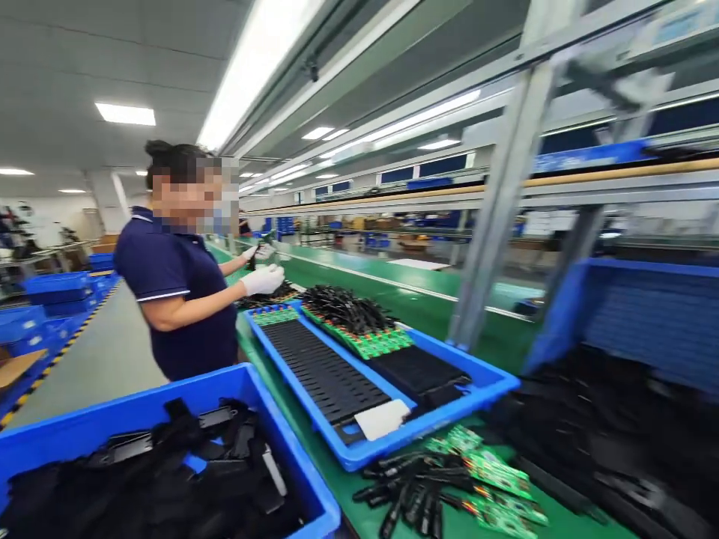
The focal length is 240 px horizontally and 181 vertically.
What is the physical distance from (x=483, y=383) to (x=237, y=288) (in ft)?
1.828

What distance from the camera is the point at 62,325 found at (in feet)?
4.524

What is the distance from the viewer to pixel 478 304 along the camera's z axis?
1.881 feet

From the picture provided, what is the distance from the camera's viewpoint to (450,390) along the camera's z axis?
525mm

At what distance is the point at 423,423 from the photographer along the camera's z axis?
1.285 ft

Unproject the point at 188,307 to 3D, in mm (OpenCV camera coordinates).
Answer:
(-361, 112, 430)

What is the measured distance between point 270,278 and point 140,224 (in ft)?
1.104

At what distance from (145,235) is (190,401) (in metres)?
0.500

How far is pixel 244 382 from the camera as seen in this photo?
0.507m

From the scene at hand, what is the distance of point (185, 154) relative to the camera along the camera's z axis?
18.07 inches

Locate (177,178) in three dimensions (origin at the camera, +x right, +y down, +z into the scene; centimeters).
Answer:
(-41.0, -28.7, 45.0)

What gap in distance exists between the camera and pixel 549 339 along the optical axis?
0.586m

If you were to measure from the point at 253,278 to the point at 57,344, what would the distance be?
7.650ft

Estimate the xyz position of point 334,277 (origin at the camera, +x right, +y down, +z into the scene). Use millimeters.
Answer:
(-158, 67, 1511)

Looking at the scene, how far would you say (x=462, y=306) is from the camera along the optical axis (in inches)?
23.30

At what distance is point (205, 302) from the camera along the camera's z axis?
18.01 inches
